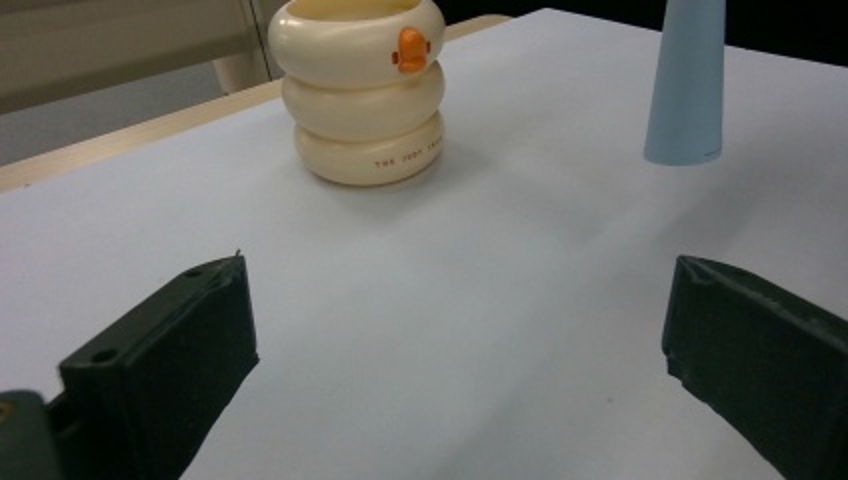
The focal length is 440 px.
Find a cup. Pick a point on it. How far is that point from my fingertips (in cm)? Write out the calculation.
Where the fingertips would meet: at (460, 269), depth ≈ 11.4 cm
Cup: at (355, 49), depth ≈ 22.6 cm
Ahead = object depth − fingertip depth = 22.6 − 11.4 = 11.2 cm
Right of the fingertips ≈ -4.6 cm
Down from the fingertips ≈ -10.8 cm
Total distance = √(ahead² + right² + down²) = √(11.2² + (-4.6)² + (-10.8)²) = 16.2 cm
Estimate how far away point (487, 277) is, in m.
0.23
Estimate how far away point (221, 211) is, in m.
0.28
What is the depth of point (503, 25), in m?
0.56
